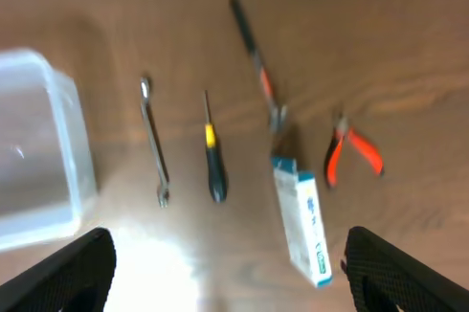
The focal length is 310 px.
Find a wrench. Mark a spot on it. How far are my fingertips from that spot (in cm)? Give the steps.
Where the fingertips would meet: at (223, 252), depth ≈ 9.5 cm
Wrench: at (153, 140), depth ≈ 40.2 cm
Ahead = object depth - fingertip depth = 40.2 - 9.5 = 30.7 cm
Right of the fingertips ≈ -9.1 cm
Down from the fingertips ≈ -3.3 cm
Distance = √(ahead² + right² + down²) = √(30.7² + (-9.1)² + (-3.3)²) = 32.2 cm
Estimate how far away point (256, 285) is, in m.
0.43
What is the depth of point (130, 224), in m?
0.41
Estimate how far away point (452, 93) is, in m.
0.44
